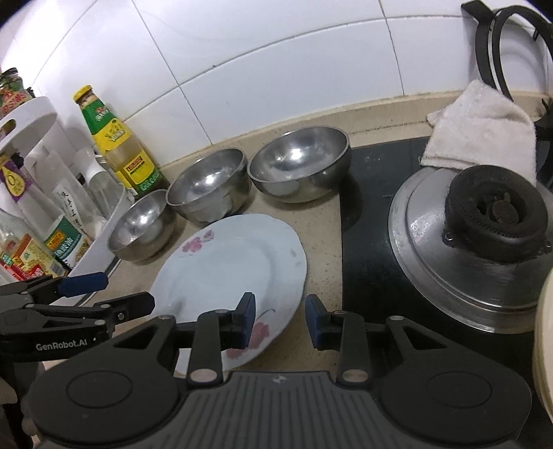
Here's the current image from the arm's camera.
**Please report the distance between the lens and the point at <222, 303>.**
22.1 centimetres.

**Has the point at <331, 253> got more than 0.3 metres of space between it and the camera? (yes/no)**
No.

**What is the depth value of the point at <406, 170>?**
25.1 centimetres.

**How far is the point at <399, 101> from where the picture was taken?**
30.5 centimetres.

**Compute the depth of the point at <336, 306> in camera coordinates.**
18.8 centimetres.

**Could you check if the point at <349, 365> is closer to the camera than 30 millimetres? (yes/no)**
No.

